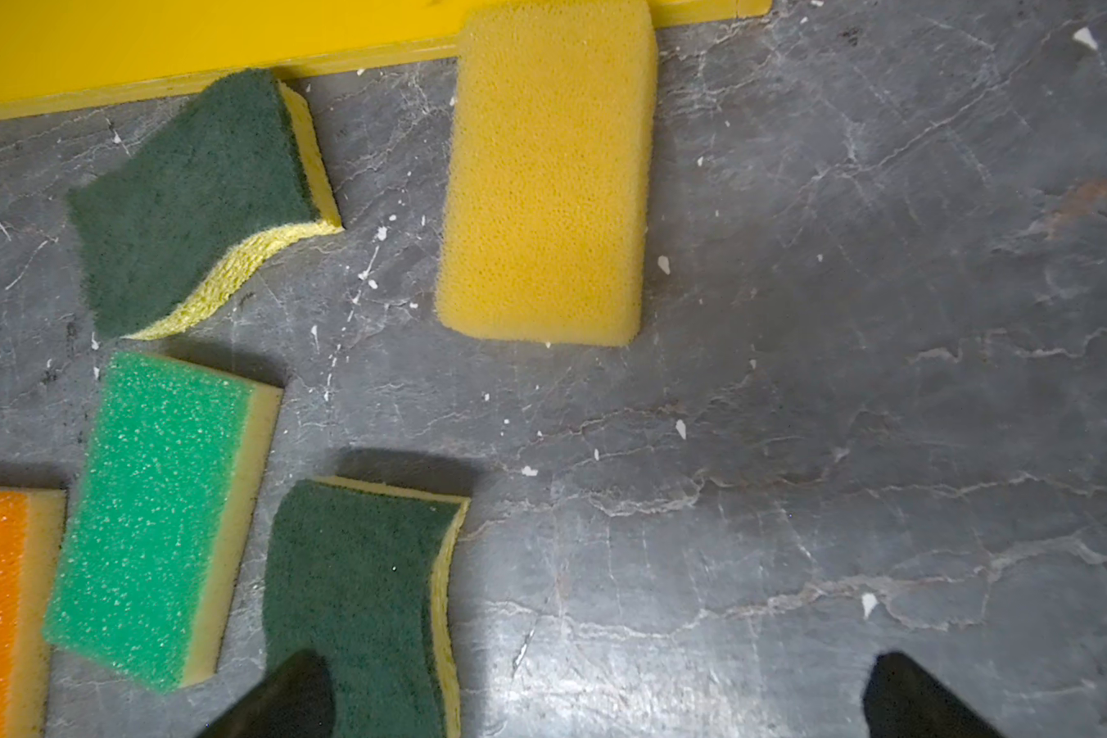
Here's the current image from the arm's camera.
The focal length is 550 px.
Operator: what sideways direction should the dark green sponge at (219, 191) move in to be centred in the image horizontally?
A) right
B) left
Robot: A
Operator: The yellow sponge at (557, 75) doesn't move. Which direction in the frame, up or down, does the bright green sponge at (186, 423) have to travel to reach it?
A) up
B) down
Robot: A
Operator: Which way along the image's horizontal axis does the dark green sponge at (219, 191) need to go to meet the yellow sponge at (557, 75)? Select left or right.
A) left
B) right
Robot: B
Operator: From the viewpoint of the camera, is the yellow sponge at (557, 75) to the right or left of the bright green sponge at (186, 423)?
A) left
B) right
Robot: B
Operator: If the robot picked up the dark green sponge at (219, 191) and carried it over to the yellow sponge at (557, 75), would it move up or down in the image?
A) up
B) down
Robot: A
Operator: In the robot's view, is the bright green sponge at (186, 423) narrower than 2 in?
A) Yes
B) No
Robot: B
